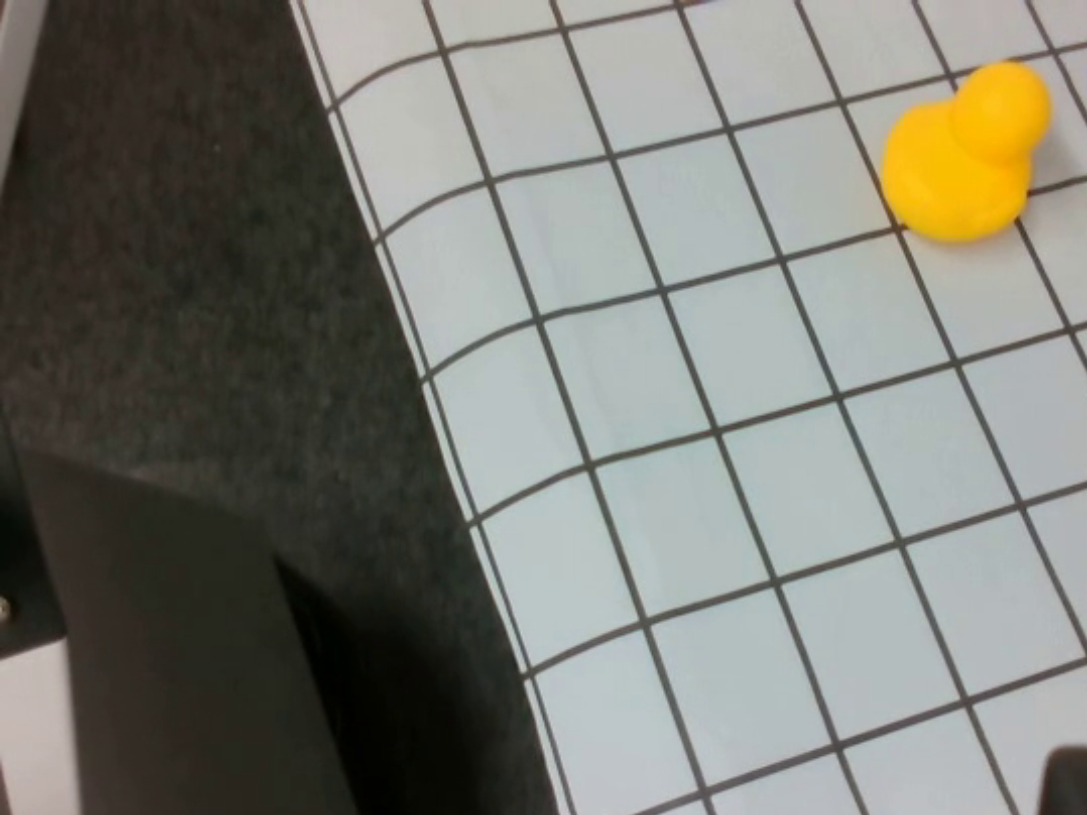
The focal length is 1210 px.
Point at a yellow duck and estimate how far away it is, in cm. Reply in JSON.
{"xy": [969, 150], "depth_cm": 37.6}
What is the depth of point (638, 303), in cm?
37.5
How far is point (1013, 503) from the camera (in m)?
0.371
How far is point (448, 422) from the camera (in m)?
0.358
